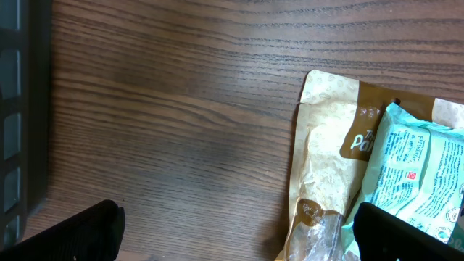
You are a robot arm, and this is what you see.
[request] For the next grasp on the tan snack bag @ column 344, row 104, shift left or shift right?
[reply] Going by the photo, right.
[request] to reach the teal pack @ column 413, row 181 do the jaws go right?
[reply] yes
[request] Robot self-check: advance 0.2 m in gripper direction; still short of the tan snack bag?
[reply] no
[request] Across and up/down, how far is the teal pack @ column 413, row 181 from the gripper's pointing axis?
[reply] The gripper should go 0.136 m right and 0.039 m down.
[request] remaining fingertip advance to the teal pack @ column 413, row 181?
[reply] 0.070 m forward.
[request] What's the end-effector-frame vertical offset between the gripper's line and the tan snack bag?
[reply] The tan snack bag is 0.009 m up.
